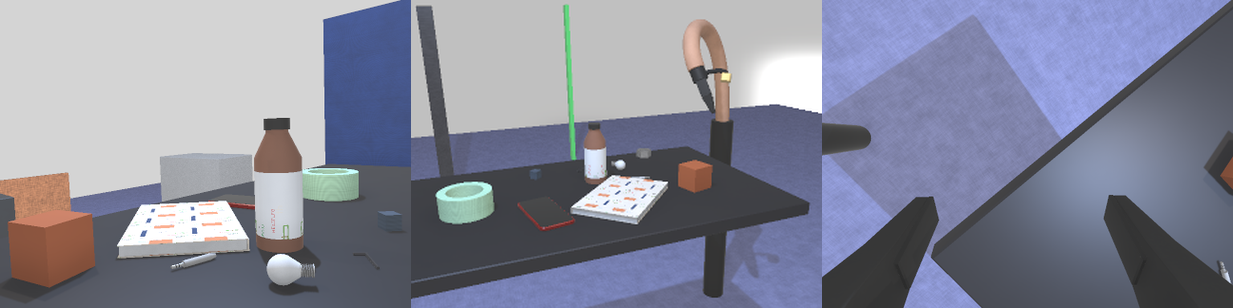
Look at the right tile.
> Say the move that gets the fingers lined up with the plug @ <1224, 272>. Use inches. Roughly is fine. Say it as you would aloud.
ten inches right and eight inches down
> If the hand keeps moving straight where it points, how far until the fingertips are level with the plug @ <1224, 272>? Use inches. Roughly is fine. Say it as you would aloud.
four inches
